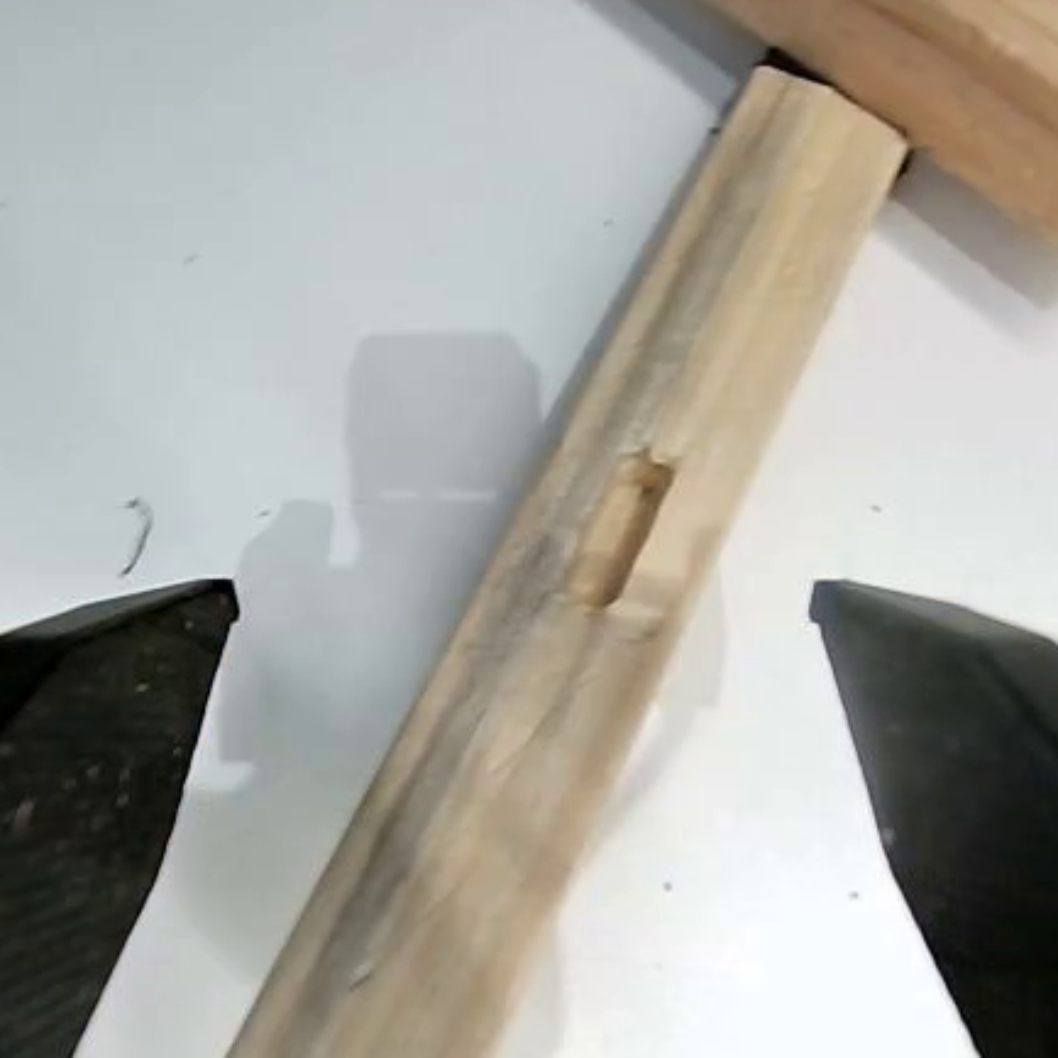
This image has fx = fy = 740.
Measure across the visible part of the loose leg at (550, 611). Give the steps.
Real size ~ 3.9 cm
Edges: (483, 577), (666, 670)
Size in the image = sqrt((666 - 483)**2 + (670 - 577)**2) = 205 px
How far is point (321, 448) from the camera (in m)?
0.171
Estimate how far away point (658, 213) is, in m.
0.166
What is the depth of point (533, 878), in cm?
11.9
